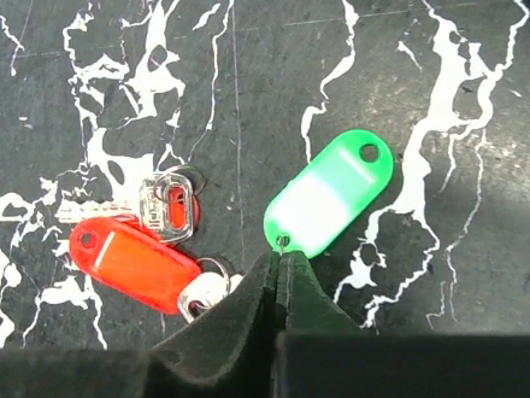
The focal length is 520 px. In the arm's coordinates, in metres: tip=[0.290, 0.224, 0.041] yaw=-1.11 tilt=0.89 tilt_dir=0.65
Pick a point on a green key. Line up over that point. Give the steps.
Green key: pixel (329, 192)
Spot straight below the gripper: (300, 252)
Gap right in the picture ≈ 0.012 m
Gap up in the picture ≈ 0.020 m
Picture right, in the arm's axes = (cos(yaw), sin(yaw)) = (cos(-1.11), sin(-1.11)) = (0.445, -0.896)
Picture up, in the arm's axes = (-sin(yaw), cos(yaw)) = (0.896, 0.445)
Move = gap right * picture right + gap up * picture up = 0.012 * (0.445, -0.896) + 0.020 * (0.896, 0.445) = (0.023, -0.002) m
Goal = tip + move = (0.290, 0.224) + (0.023, -0.002) = (0.313, 0.222) m
Distance to move = sqrt(0.023^2 + (-0.002)^2) = 0.023 m
Already lined up (within 0.02 m)? 0.023 >= 0.02, so no
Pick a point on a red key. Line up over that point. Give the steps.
Red key: pixel (133, 264)
Spot straight below the gripper: (300, 252)
Gap right in the picture ≈ -0.056 m
Gap up in the picture ≈ -0.005 m
Picture right, in the arm's axes = (cos(yaw), sin(yaw)) = (cos(-1.11), sin(-1.11)) = (0.445, -0.896)
Picture up, in the arm's axes = (-sin(yaw), cos(yaw)) = (0.896, 0.445)
Move = gap right * picture right + gap up * picture up = -0.056 * (0.445, -0.896) + (-0.005) * (0.896, 0.445) = (-0.029, 0.048) m
Goal = tip + move = (0.290, 0.224) + (-0.029, 0.048) = (0.261, 0.272) m
Distance to move = sqrt((-0.029)^2 + 0.048^2) = 0.056 m
Already lined up (within 0.02 m)? 0.056 >= 0.02, so no
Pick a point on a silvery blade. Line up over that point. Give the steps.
Silvery blade: pixel (104, 211)
Spot straight below the gripper: (300, 252)
Gap right in the picture ≈ -0.070 m
Gap up in the picture ≈ 0.014 m
Picture right, in the arm's axes = (cos(yaw), sin(yaw)) = (cos(-1.11), sin(-1.11)) = (0.445, -0.896)
Picture up, in the arm's axes = (-sin(yaw), cos(yaw)) = (0.896, 0.445)
Move = gap right * picture right + gap up * picture up = -0.070 * (0.445, -0.896) + 0.014 * (0.896, 0.445) = (-0.019, 0.069) m
Goal = tip + move = (0.290, 0.224) + (-0.019, 0.069) = (0.271, 0.293) m
Distance to move = sqrt((-0.019)^2 + 0.069^2) = 0.072 m
Already lined up (within 0.02 m)? 0.072 >= 0.02, so no
